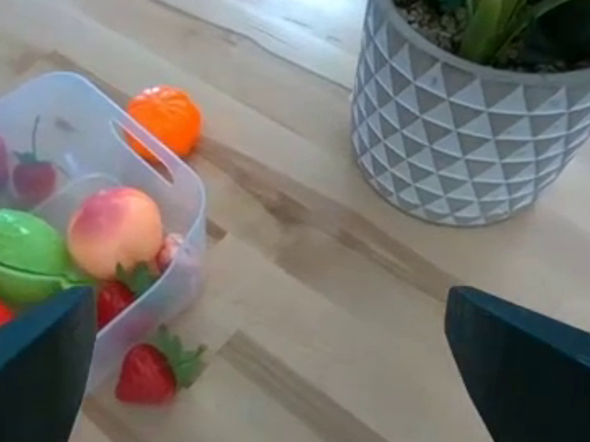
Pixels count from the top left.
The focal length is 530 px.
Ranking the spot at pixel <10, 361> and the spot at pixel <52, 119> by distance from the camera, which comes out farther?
The spot at pixel <52, 119>.
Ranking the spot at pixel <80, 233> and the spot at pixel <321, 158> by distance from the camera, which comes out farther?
The spot at pixel <321, 158>.
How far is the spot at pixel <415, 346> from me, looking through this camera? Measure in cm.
29.7 centimeters.
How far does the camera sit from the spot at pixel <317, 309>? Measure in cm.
30.6 centimeters.
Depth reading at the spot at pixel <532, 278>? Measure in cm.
32.0 centimeters.
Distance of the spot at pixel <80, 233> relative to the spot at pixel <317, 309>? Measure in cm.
13.9 centimeters.
